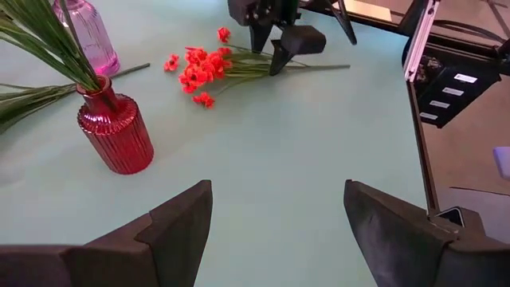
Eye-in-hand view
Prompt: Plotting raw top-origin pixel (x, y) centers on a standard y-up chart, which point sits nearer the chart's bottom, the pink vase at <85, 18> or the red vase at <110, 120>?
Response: the pink vase

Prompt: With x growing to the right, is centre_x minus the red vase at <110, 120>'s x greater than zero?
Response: yes

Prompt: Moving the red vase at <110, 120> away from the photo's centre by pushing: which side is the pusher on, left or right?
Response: right

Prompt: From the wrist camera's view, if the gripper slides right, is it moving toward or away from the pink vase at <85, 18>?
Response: away from

